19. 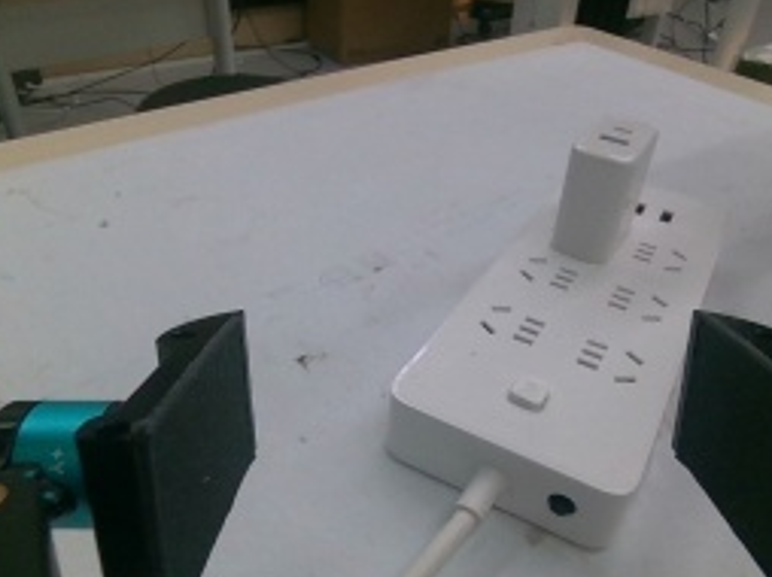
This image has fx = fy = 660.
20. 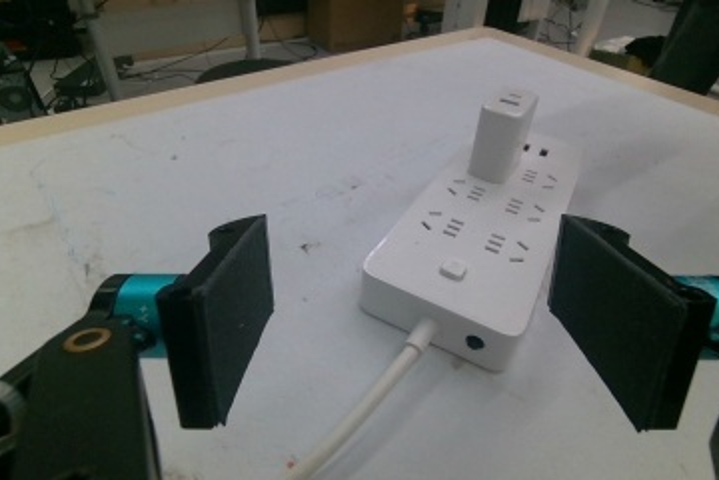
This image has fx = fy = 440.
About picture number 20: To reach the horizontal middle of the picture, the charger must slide left.
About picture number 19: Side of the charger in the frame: right.
